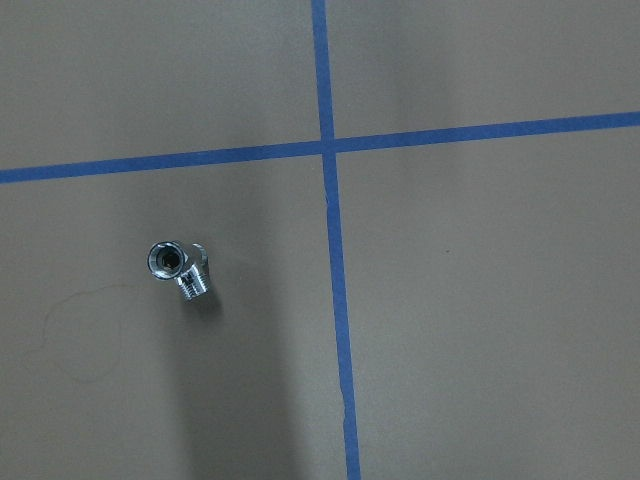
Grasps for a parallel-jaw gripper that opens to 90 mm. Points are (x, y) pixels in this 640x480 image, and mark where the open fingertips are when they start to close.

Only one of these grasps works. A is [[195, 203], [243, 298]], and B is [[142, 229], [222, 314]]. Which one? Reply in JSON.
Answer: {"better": "B", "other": "slips"}

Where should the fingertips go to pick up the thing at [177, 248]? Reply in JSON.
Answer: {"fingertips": [[162, 284], [215, 246]]}

